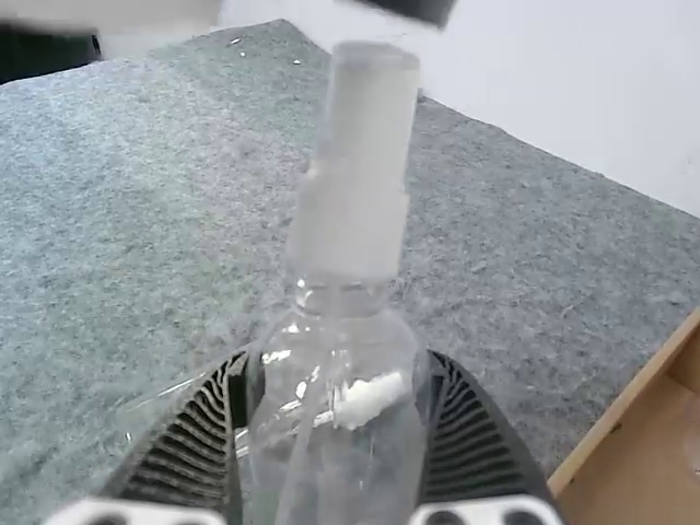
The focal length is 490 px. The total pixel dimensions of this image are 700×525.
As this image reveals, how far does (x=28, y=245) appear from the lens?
306 mm

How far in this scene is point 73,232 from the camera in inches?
12.38

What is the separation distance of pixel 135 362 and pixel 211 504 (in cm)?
19.9

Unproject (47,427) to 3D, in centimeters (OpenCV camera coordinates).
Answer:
(-14.5, 7.6, 23.0)

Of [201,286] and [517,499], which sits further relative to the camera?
[201,286]

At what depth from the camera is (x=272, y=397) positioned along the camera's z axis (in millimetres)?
113

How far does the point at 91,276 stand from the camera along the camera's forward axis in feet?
0.955

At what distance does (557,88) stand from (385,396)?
0.399m

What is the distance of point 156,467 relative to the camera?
3.27 inches

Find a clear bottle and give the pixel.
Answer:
(334,448)

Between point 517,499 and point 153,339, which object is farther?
point 153,339

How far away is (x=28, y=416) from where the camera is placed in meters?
0.233

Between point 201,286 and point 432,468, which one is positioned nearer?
point 432,468

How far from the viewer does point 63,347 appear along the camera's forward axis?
25.9 centimetres

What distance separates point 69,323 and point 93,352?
1.05 inches

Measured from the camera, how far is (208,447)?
89 millimetres

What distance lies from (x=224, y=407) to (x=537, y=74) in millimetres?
427

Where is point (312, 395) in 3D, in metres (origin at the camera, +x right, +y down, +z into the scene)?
(-0.011, 0.030, 0.112)
